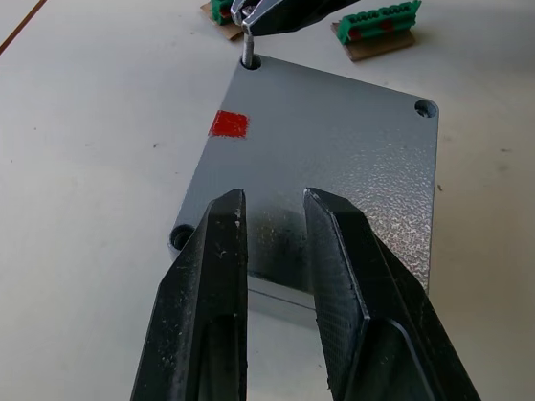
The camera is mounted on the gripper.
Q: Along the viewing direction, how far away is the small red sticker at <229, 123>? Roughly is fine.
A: About 12 centimetres
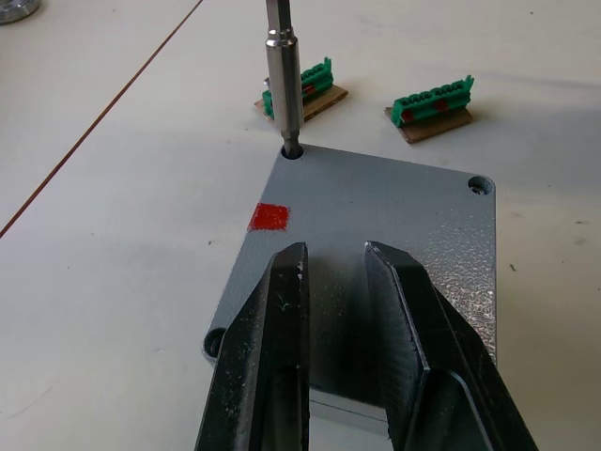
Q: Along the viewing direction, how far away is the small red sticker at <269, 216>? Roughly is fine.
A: About 11 centimetres
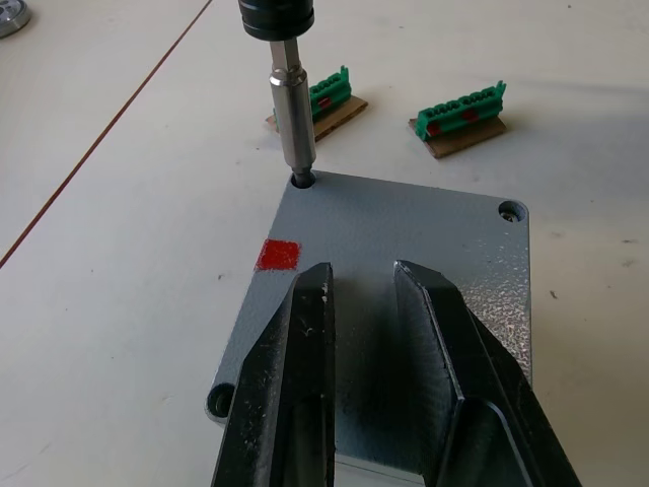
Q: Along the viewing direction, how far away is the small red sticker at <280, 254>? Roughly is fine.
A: About 11 centimetres
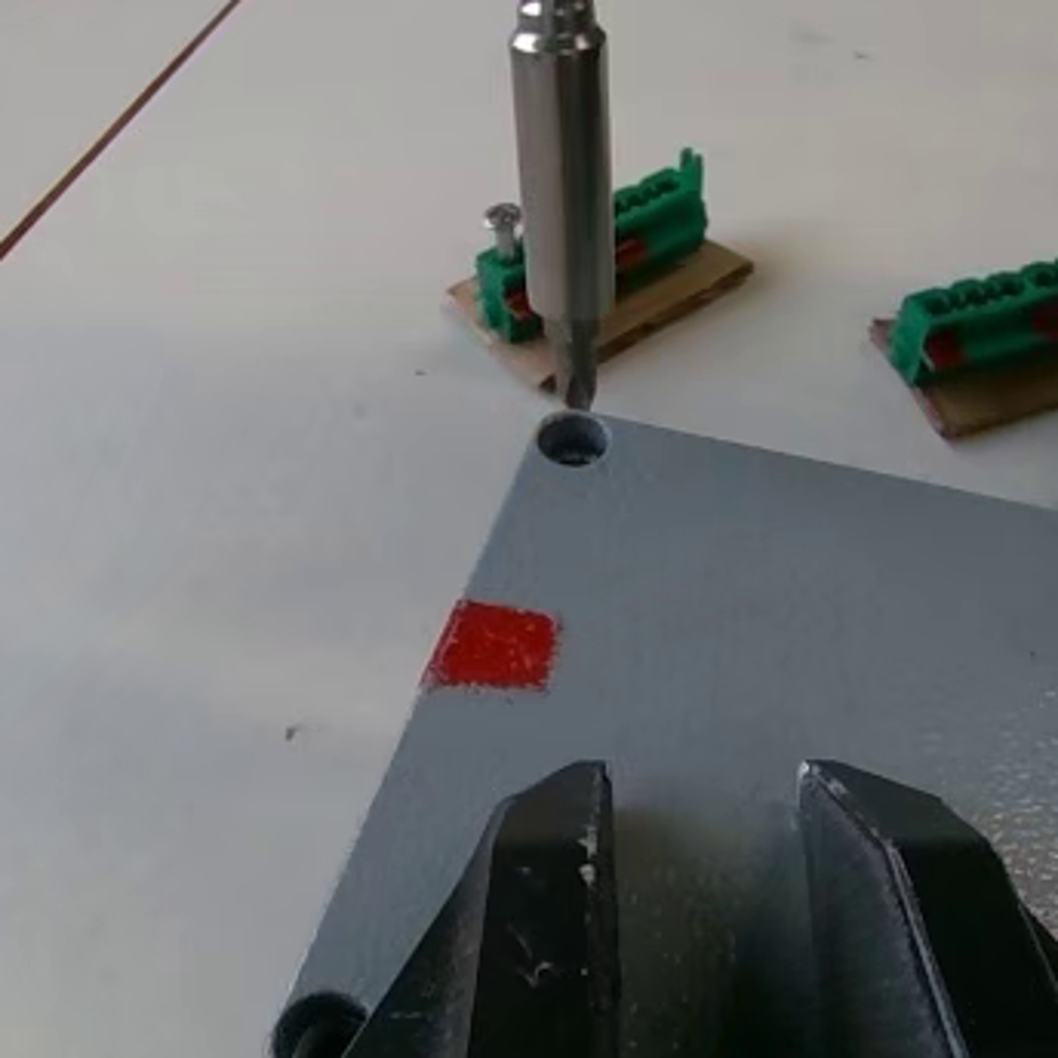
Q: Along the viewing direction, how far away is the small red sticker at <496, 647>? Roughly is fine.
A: About 11 centimetres
